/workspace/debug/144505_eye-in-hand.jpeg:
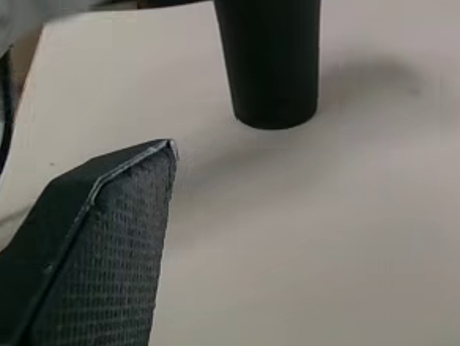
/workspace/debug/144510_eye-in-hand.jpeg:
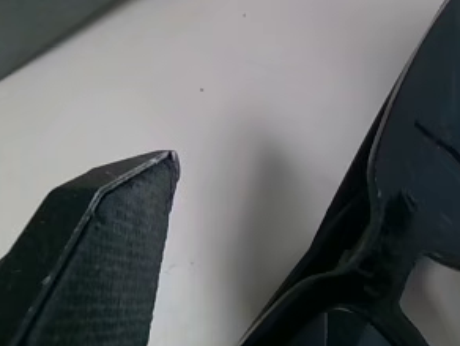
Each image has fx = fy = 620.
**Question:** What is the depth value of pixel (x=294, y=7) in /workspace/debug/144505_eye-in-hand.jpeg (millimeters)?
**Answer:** The camera is 339 millimeters from pixel (x=294, y=7) in /workspace/debug/144505_eye-in-hand.jpeg.

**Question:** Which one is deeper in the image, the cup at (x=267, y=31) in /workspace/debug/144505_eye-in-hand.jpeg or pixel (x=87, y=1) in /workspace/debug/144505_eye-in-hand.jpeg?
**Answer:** The cup at (x=267, y=31) in /workspace/debug/144505_eye-in-hand.jpeg is the farther one.

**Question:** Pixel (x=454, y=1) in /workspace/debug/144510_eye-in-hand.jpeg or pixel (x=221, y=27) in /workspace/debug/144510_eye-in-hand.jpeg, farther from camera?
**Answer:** Pixel (x=221, y=27) in /workspace/debug/144510_eye-in-hand.jpeg is farther.

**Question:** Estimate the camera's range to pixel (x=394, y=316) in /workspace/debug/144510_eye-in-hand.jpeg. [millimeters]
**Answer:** It's roughly 97 millimeters from the lens.

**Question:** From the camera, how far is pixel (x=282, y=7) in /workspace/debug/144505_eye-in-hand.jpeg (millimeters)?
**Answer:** 336 millimeters or so.

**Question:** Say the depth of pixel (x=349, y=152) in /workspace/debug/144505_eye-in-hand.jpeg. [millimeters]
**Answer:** Around 363 millimeters.

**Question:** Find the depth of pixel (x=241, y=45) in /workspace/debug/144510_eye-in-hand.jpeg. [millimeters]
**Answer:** It's roughly 144 millimeters from the lens.

